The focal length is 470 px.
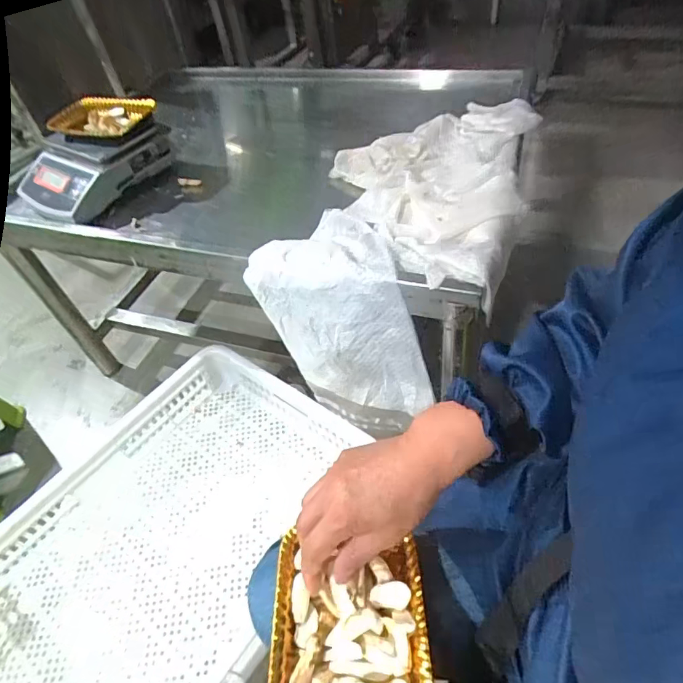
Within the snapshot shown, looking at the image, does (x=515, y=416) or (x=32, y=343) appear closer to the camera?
(x=515, y=416)

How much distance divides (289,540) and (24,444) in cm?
93.3

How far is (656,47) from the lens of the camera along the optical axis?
1582 millimetres

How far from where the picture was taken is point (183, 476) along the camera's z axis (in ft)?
2.67

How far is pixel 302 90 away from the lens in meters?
1.08

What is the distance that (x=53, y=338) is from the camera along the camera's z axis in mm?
1286

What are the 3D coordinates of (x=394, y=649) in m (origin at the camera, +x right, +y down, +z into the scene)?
(0.041, 0.237, 0.370)

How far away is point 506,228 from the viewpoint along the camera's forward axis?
634 millimetres

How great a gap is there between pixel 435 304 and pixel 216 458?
1.571ft

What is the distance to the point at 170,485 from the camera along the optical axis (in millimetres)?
807

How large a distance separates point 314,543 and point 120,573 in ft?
1.68

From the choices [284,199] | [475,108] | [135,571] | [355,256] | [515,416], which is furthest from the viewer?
[284,199]

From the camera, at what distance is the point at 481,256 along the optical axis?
1.972 feet

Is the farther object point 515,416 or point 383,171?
point 383,171

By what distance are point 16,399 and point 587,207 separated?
1657 millimetres

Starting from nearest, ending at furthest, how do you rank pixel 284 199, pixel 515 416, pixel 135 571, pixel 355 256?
1. pixel 515 416
2. pixel 355 256
3. pixel 135 571
4. pixel 284 199

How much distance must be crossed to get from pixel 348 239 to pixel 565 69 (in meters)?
1.55

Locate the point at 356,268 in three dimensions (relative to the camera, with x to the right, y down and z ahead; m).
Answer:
(0.020, -0.097, 0.620)

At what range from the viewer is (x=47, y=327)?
4.281 ft

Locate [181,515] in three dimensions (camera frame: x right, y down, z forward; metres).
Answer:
(-0.258, 0.282, 0.772)

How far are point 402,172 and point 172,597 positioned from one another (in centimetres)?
72.5

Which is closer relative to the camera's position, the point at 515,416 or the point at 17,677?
the point at 515,416

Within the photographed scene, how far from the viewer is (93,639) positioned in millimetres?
671
